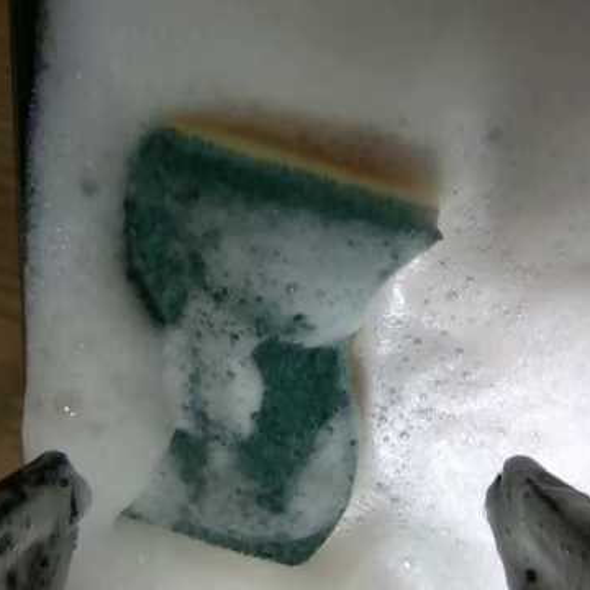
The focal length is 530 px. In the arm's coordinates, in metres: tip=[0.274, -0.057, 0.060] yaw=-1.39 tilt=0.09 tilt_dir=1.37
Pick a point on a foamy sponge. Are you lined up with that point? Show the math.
Foamy sponge: pixel (274, 235)
Spot straight below the gripper: (301, 312)
Gap right in the picture ≈ -0.007 m
Gap up in the picture ≈ 0.027 m
Picture right, in the arm's axes = (cos(yaw), sin(yaw)) = (cos(-1.39), sin(-1.39)) = (0.180, -0.984)
Picture up, in the arm's axes = (-sin(yaw), cos(yaw)) = (0.984, 0.180)
Move = gap right × picture right + gap up × picture up = -0.007 × (0.180, -0.984) + 0.027 × (0.984, 0.180) = (0.025, 0.012) m
Target = tip + move = (0.274, -0.057) + (0.025, 0.012) = (0.299, -0.045) m
Distance to move = √(0.025² + 0.012²) = 0.028 m
Lined up (within 0.02 m)? 0.028 ≥ 0.02, so no
